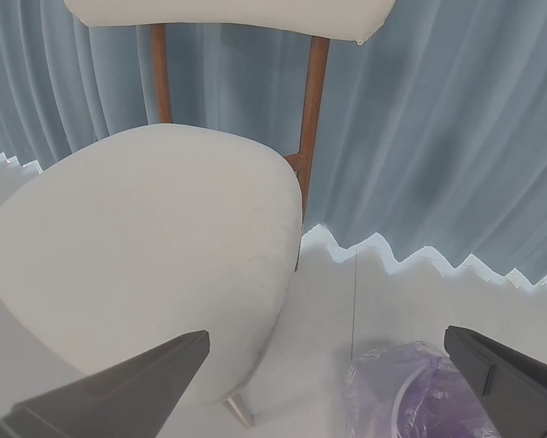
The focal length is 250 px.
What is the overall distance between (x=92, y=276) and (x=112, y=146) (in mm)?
241

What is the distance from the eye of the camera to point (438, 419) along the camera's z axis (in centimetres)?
28.0

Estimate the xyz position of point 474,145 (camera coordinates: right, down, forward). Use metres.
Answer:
(0.423, -0.159, 0.421)

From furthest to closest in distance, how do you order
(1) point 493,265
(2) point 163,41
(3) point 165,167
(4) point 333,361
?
(1) point 493,265
(4) point 333,361
(2) point 163,41
(3) point 165,167

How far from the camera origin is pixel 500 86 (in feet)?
1.08

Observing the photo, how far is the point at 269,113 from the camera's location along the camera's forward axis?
1.953 ft

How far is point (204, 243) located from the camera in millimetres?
246

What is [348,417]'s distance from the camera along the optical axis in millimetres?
460

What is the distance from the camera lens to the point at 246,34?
1.465 feet

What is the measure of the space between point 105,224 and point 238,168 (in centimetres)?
17.5

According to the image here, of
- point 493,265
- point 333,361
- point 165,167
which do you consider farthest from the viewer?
point 493,265

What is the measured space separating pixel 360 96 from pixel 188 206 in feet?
1.47

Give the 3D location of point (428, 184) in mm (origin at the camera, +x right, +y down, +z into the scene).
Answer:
(391, -88, 563)

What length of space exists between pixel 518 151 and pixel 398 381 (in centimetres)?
61.1

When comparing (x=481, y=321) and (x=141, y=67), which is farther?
(x=481, y=321)

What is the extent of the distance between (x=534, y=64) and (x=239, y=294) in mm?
679

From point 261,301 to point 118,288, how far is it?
0.13 meters

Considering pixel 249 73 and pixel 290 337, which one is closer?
pixel 249 73

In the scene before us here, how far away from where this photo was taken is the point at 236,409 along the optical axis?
12.26 inches

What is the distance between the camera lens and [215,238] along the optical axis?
25.1 cm

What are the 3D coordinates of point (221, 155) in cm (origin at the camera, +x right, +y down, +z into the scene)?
(-7.5, -8.9, 35.8)

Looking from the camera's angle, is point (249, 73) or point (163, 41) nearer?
point (163, 41)

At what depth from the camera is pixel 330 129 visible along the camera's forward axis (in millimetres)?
558
